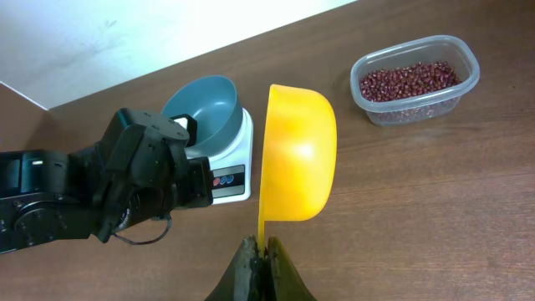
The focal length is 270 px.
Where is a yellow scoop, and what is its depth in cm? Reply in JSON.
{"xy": [299, 136], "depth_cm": 9.7}
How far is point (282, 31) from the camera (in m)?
0.705
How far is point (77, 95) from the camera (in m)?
0.959
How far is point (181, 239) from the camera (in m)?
0.478
